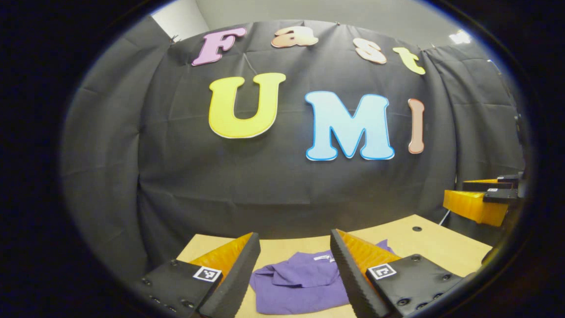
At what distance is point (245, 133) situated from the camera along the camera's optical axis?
0.635 metres

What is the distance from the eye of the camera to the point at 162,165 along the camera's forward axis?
0.639 meters

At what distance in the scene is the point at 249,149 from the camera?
24.51 inches

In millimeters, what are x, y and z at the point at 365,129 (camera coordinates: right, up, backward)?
(356, 147, -603)

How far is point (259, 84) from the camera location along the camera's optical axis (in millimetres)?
658

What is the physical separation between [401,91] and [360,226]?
84.2 cm

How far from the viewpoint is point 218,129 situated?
64.0cm

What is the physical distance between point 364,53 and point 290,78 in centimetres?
51.8

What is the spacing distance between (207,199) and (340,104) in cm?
75.1

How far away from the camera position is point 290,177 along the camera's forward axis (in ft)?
2.011

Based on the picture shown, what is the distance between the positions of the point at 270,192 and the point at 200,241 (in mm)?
399

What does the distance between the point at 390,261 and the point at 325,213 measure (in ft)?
1.930

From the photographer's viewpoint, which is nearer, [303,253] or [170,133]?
[303,253]

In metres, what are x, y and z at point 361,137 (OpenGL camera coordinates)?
(0.336, 0.109, -0.607)

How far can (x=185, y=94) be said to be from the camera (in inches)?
25.89

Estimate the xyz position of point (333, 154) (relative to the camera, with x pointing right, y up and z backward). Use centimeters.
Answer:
(20.7, 2.2, -61.1)

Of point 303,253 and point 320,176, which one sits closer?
point 303,253

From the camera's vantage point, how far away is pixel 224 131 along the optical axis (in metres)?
0.639

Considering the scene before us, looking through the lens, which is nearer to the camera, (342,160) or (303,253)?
(303,253)

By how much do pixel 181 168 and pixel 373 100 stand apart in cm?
96.8

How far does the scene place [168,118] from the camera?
653 mm
